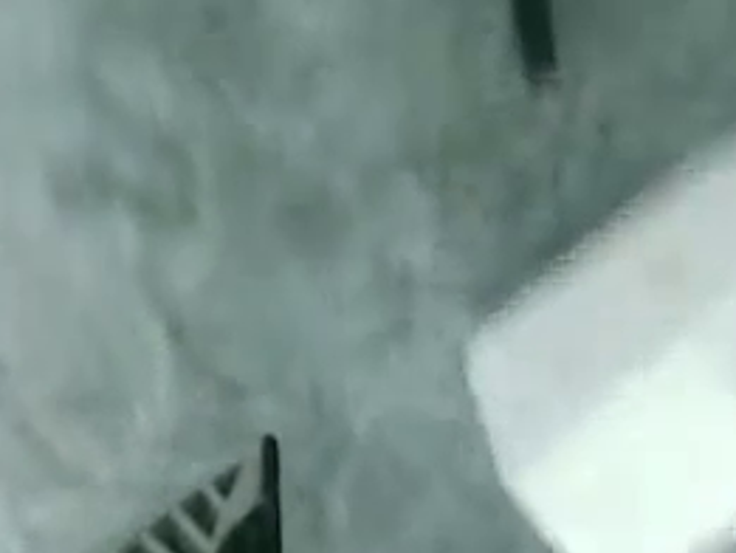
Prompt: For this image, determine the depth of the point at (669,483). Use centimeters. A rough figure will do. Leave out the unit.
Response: 13

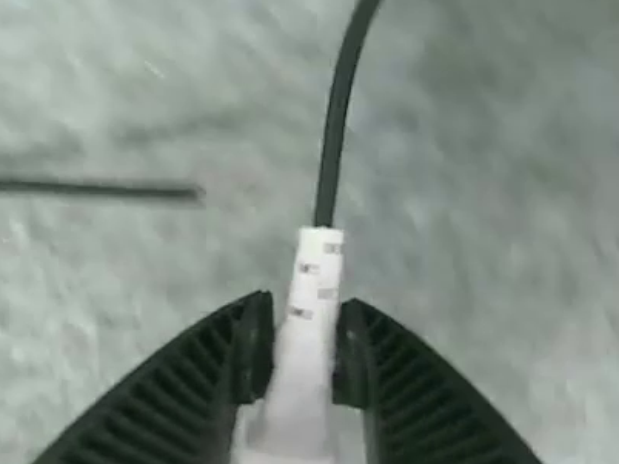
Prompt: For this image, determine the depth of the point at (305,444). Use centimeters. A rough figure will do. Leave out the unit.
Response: 12

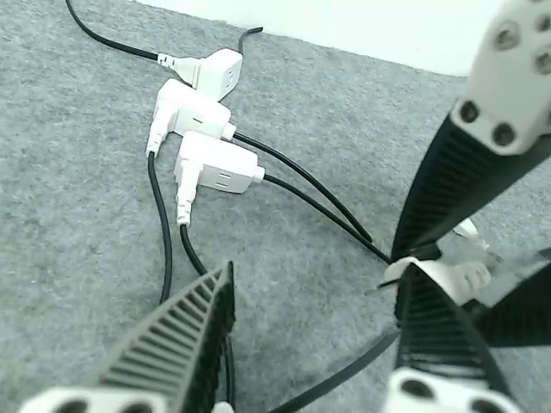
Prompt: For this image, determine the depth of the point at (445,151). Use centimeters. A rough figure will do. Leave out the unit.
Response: 12

